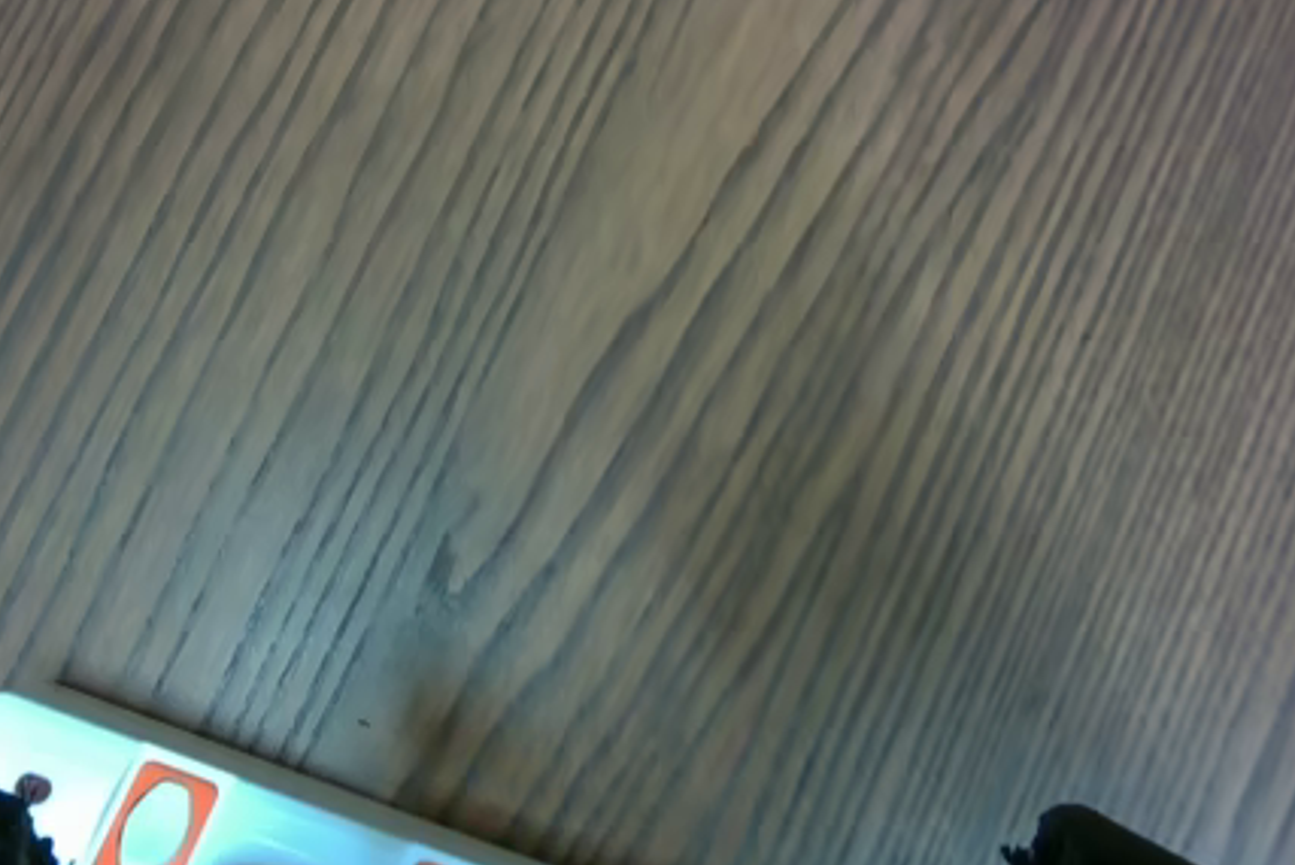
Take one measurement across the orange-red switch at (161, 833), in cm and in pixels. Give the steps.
True size ≈ 1.6 cm
Endpoints: (116, 813), (193, 848)
Size in the image = sqrt((193 - 116)^2 + (848 - 813)^2) = 85 px
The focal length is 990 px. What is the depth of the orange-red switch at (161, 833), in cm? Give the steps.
Depth = focal length * true size / size in the image = 990 * 1.6 / 85 = 18.6 cm
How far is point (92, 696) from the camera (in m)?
0.199
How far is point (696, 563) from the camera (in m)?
0.203
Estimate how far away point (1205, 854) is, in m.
0.194
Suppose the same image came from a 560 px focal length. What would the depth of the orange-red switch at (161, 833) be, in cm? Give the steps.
Depth = focal length * true size / size in the image = 560 * 1.6 / 85 = 10.5 cm
